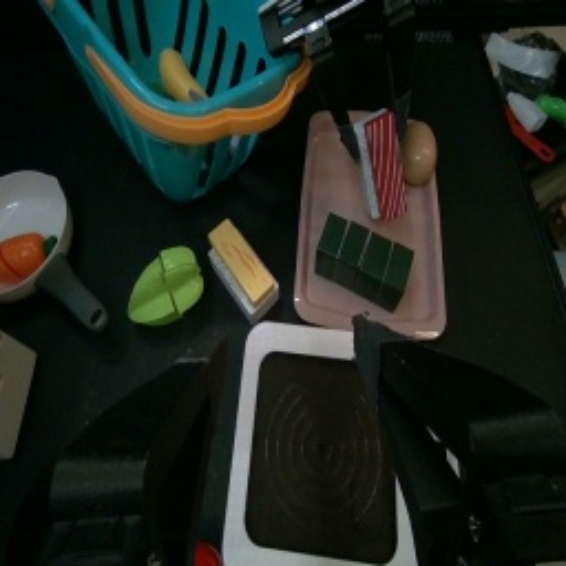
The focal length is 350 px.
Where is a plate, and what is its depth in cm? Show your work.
Location: (334, 189)
Edges: (299, 219), (440, 231)
Apparent size = sqrt((440 - 299)^2 + (231 - 219)^2) = 142 px
Real size ≈ 14.5 cm
Depth = focal length * real size / apparent size = 350 * 14.5 / 142 = 35.7 cm
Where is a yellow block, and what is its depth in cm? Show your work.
Location: (244, 268)
Edges: (223, 283), (257, 258)
Apparent size = sqrt((257 - 223)^2 + (283 - 258)^2) = 42 px
Real size ≈ 3.7 cm
Depth = focal length * real size / apparent size = 350 * 3.7 / 42 = 30.8 cm
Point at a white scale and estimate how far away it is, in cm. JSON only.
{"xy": [328, 445], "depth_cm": 26.4}
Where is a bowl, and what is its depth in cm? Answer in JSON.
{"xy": [32, 224], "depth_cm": 36.8}
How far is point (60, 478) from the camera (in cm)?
7.0
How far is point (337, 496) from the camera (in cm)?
25.2
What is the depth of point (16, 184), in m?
0.364
